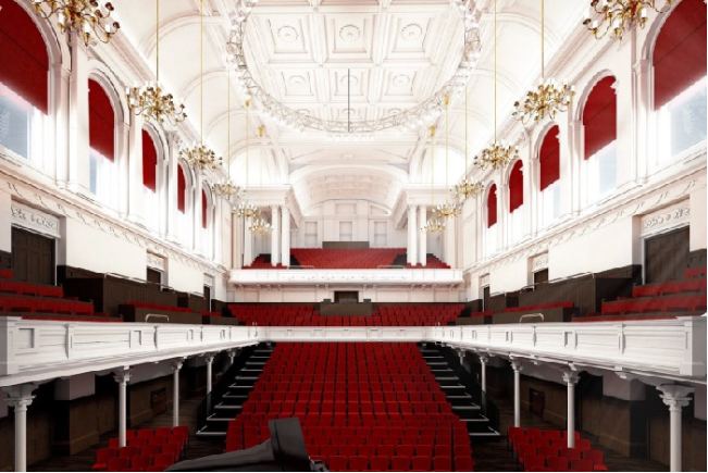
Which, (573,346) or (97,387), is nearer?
(573,346)

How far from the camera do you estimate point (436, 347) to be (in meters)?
18.6

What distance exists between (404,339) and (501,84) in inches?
369

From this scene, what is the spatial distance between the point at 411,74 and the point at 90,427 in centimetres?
1387

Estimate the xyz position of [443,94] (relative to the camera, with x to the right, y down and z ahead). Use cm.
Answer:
(297, -475, 1658)

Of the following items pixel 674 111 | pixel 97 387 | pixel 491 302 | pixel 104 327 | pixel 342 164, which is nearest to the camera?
pixel 104 327

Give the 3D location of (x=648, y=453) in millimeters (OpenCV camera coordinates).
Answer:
(5734, 4231, 9680)

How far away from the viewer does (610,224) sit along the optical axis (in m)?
10.9

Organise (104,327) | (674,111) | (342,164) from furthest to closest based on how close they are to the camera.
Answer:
(342,164), (674,111), (104,327)

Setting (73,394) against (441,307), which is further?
(441,307)

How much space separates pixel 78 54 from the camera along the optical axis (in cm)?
1068

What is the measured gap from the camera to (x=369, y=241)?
114ft

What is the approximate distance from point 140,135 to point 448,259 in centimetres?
1632

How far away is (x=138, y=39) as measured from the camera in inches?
503

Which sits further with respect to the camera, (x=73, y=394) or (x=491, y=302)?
(x=491, y=302)

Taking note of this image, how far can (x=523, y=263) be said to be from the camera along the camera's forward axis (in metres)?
16.1

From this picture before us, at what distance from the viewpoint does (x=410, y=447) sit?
26.9 feet

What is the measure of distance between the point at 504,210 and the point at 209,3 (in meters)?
11.9

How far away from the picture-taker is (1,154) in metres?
8.25

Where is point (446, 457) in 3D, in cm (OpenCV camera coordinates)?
(144, 343, 774)

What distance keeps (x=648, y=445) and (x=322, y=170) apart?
19738mm

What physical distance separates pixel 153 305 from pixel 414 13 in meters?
10.3

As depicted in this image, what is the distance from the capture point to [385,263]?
28.7m
